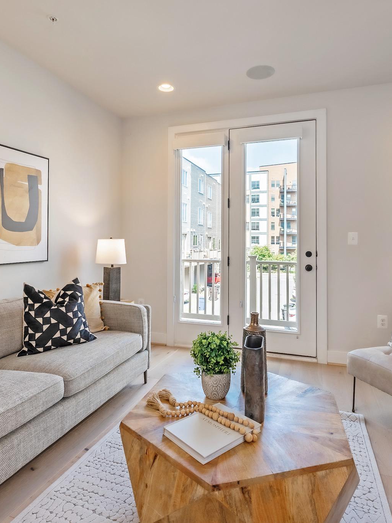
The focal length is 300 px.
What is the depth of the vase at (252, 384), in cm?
141.0
